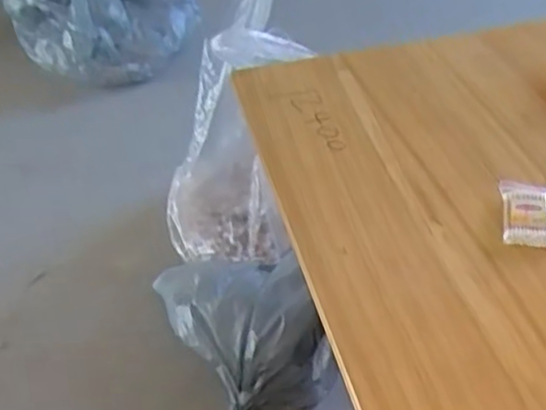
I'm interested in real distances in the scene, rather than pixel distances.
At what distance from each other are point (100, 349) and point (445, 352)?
80.5 cm

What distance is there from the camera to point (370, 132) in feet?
2.763

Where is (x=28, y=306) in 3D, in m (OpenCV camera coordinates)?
(-0.417, 0.176, 1.220)

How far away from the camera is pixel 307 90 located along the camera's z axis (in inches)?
35.25

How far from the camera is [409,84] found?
87.4 cm

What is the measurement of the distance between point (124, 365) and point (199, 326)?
0.187 m

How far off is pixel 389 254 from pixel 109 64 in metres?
1.132

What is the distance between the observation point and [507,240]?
683 mm

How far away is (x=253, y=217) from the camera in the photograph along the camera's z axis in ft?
4.103

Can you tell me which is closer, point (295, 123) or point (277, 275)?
point (295, 123)

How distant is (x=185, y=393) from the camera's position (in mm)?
1171

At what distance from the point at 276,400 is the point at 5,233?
2.810 ft

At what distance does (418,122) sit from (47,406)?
0.775m

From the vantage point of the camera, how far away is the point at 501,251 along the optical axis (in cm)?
68.4

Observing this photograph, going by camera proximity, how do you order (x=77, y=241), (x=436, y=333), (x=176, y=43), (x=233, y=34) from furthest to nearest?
1. (x=176, y=43)
2. (x=77, y=241)
3. (x=233, y=34)
4. (x=436, y=333)

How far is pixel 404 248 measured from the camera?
2.272 feet

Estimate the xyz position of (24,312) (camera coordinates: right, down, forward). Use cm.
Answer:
(-42.2, 18.7, 121.8)

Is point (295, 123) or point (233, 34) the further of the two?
point (233, 34)

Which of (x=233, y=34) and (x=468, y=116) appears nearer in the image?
(x=468, y=116)

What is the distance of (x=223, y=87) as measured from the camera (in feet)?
3.570

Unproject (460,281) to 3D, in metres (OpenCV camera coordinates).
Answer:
(0.192, 0.078, 0.659)

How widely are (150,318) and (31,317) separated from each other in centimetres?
19.8

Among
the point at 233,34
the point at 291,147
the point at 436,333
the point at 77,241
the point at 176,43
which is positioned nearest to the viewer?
the point at 436,333
